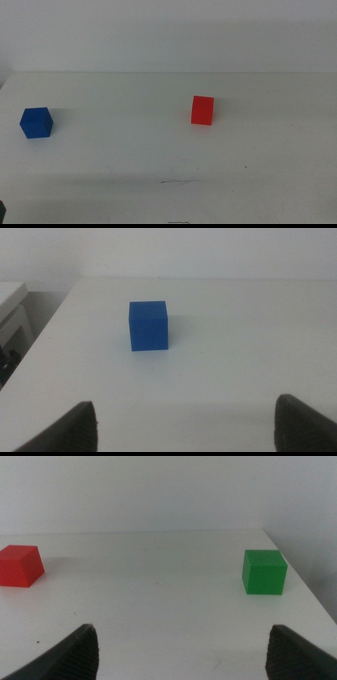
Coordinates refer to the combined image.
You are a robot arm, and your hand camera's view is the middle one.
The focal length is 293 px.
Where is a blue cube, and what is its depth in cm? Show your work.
Position in the image: (148, 325)
Endpoints: (147, 301), (149, 350)
Span in pixels = √((149 − 147)² + (350 − 301)²) = 49 px
Physical span ≈ 6.9 cm
Depth = focal length × physical span / span in pixels = 293 × 6.9 / 49 = 41.3 cm
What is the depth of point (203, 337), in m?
0.435
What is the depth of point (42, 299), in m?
0.663
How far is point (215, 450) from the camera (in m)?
0.273
